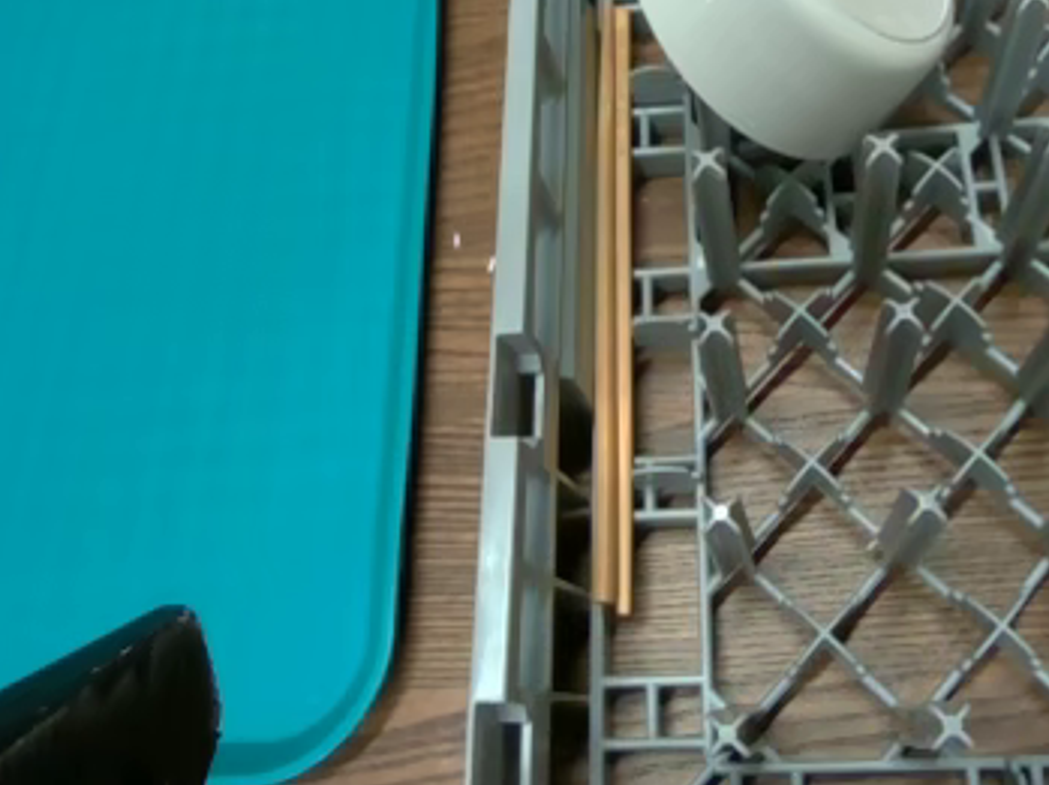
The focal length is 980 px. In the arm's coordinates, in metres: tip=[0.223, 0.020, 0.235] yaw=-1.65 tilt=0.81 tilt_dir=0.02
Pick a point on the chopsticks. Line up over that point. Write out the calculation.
Chopsticks: at (614, 311)
Where the gripper would land: (750, 686)
Offset right in the image ~ -0.046 m
Offset up in the image ~ 0.124 m
Image right, in the arm's axes = (cos(yaw), sin(yaw)) = (cos(-1.65), sin(-1.65)) = (-0.079, -0.997)
Image up, in the arm's axes = (-sin(yaw), cos(yaw)) = (0.997, -0.079)
Move = offset right * image right + offset up * image up = -0.046 * (-0.079, -0.997) + 0.124 * (0.997, -0.079) = (0.127, 0.036) m
Target = tip + move = (0.223, 0.020) + (0.127, 0.036) = (0.350, 0.056) m
Length of the move = sqrt(0.127**2 + 0.036**2) = 0.132 m
Lined up already (within 0.02 m)? 0.132 >= 0.02, so no
